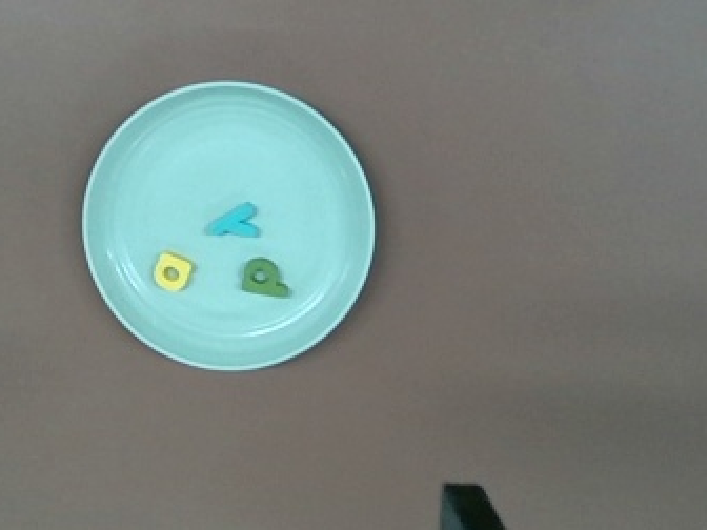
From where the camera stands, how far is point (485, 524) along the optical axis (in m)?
0.136

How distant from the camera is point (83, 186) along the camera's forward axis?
56.0 centimetres

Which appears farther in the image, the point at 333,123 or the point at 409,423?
the point at 409,423

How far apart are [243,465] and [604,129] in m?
0.350

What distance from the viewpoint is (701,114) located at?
1.846ft

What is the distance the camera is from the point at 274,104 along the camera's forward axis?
0.534 metres

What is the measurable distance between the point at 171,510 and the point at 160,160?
265 mm

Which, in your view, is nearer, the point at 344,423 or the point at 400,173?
the point at 400,173

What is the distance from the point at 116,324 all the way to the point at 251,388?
0.108m

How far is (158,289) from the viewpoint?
1.871 ft

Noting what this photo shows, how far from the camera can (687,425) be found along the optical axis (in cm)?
61.0

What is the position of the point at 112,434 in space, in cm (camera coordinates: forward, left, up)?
(60.2, 18.0, -12.6)

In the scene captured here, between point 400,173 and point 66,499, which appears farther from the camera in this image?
point 66,499

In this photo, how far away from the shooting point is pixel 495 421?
1.988ft

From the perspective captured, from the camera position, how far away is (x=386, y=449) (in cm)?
60.9

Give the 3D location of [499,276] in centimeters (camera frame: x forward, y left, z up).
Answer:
(58.3, -10.0, -0.7)

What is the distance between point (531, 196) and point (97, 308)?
1.038ft

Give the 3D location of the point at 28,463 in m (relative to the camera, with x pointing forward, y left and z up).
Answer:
(0.606, 0.247, -0.151)

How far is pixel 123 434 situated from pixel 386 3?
14.32 inches

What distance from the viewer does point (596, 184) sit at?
571mm

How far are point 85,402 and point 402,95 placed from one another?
32.1cm
